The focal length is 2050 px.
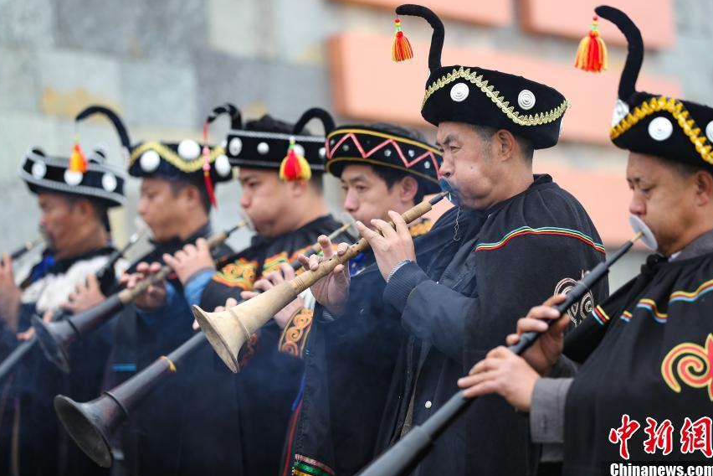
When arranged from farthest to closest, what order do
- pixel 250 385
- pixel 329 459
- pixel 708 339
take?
1. pixel 250 385
2. pixel 329 459
3. pixel 708 339

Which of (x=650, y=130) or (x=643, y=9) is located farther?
(x=643, y=9)

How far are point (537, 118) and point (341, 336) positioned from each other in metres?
1.49

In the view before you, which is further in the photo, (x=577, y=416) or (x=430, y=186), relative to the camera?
(x=430, y=186)

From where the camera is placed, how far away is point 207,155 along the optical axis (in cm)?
1187

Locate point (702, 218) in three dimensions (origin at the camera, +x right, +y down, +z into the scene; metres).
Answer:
(0.97, -0.06, 5.77)

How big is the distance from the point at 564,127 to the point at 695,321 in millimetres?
12738

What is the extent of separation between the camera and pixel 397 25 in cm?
817

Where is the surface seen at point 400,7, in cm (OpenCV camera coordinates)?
(16, -86, 765)

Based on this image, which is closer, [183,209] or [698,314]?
[698,314]

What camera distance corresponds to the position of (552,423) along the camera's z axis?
5.58 metres

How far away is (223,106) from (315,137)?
2.26 feet

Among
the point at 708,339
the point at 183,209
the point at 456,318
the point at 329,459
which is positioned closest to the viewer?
the point at 708,339

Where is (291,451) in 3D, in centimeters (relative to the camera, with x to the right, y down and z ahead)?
(-26, 86, 832)

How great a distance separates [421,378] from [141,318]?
14.1 ft

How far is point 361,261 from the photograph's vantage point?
8696mm

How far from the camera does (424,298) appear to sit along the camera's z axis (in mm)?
6594

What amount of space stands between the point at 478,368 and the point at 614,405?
436mm

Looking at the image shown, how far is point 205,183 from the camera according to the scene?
11948 mm

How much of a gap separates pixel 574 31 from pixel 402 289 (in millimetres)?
12189

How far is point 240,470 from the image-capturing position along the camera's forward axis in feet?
32.1

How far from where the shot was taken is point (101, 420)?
8632mm

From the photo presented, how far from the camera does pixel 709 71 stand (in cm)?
2062
